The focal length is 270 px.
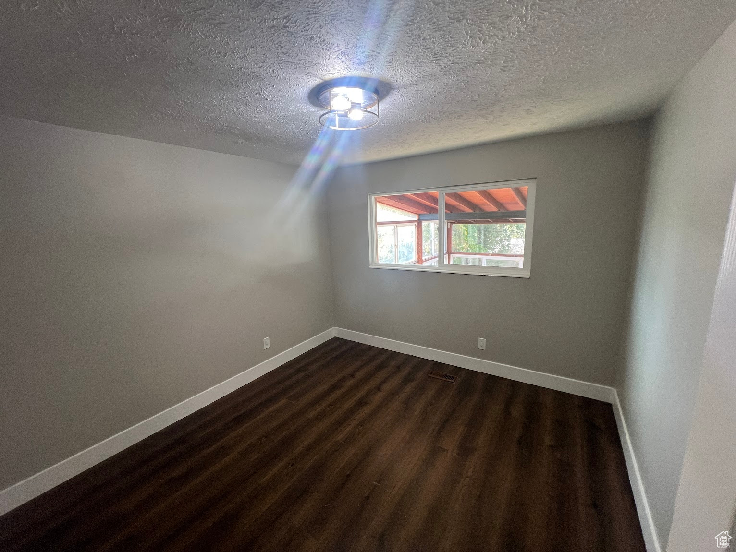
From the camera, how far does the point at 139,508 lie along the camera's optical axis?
1.61m

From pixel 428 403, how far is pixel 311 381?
1220mm

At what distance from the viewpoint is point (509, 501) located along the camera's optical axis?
157 cm

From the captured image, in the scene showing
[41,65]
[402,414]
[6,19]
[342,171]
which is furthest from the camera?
[342,171]

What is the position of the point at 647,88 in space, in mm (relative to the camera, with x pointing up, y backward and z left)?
(996, -1436, -1479)

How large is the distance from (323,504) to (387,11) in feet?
7.59

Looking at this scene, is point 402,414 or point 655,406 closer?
point 655,406

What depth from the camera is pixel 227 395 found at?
8.70 feet

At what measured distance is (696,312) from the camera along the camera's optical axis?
1.09m

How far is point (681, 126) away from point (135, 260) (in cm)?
345

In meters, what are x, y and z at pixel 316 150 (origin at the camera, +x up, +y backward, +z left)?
(1.19, -2.58, 0.49)

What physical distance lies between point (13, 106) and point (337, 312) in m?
3.19

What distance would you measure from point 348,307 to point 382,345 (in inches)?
27.4

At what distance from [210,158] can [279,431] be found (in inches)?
95.3

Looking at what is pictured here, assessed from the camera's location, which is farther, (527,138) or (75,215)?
(527,138)

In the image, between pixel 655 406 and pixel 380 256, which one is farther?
pixel 380 256

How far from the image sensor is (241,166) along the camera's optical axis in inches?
105

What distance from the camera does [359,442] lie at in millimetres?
2035

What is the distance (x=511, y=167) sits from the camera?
8.02ft

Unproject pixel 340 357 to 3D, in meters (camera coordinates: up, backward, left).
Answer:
(-1.01, -3.33, 0.33)

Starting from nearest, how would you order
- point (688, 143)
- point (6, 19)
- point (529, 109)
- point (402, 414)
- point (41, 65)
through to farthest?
point (6, 19), point (41, 65), point (688, 143), point (529, 109), point (402, 414)

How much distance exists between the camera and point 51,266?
1.69m

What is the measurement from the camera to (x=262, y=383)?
283 cm
